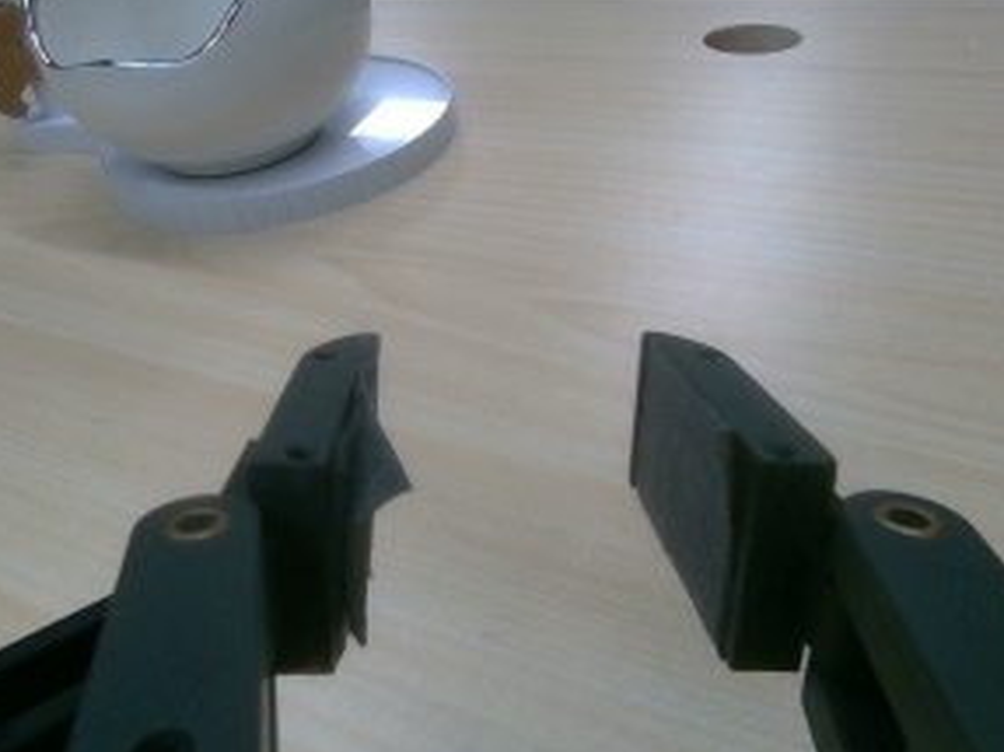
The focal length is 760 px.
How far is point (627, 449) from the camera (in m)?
0.191
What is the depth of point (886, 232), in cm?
25.0
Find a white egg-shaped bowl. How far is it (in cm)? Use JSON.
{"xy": [155, 1], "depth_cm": 34.1}
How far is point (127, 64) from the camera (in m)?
0.263
